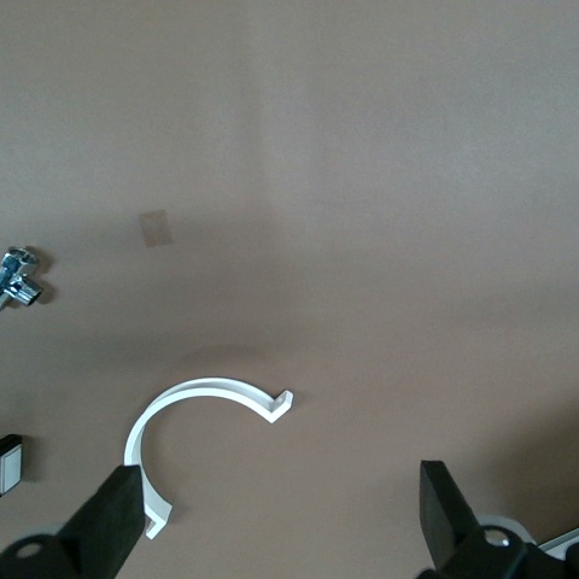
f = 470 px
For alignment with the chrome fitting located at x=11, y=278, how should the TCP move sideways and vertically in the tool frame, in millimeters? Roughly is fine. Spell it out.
Left: two hundred forty-seven millimetres, then up: fifty-six millimetres.
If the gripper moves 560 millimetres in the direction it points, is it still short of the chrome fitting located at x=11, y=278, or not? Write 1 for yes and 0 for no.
0
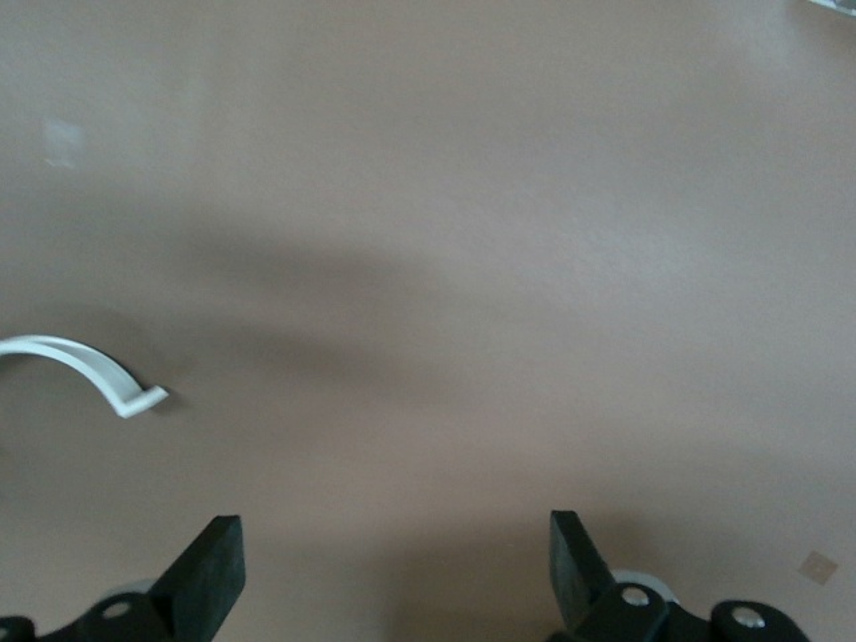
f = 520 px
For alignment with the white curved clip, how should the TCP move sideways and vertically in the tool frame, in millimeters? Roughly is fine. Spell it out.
Left: two hundred thirty-seven millimetres, then up: thirteen millimetres.
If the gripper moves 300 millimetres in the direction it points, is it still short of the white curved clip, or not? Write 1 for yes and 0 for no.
0
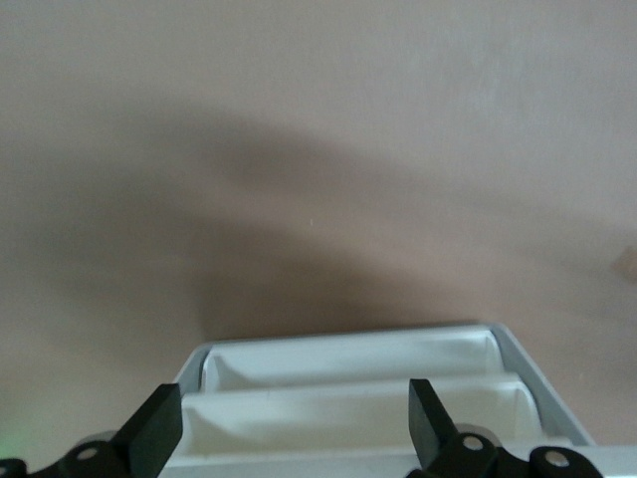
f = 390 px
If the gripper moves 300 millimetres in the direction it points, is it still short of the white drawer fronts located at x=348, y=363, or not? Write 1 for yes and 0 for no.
0
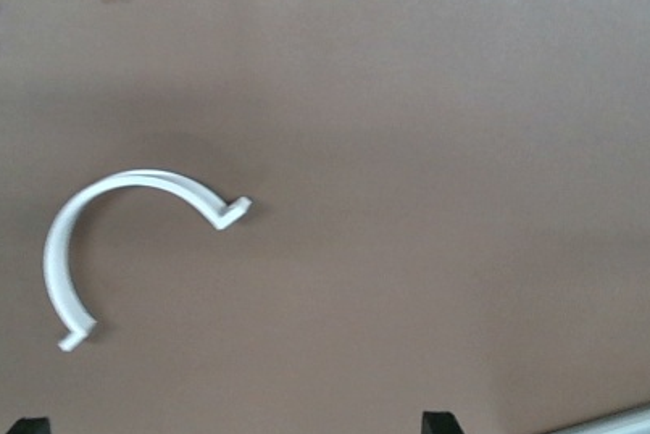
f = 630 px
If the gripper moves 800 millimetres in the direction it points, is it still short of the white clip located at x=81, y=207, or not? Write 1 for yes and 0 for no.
0
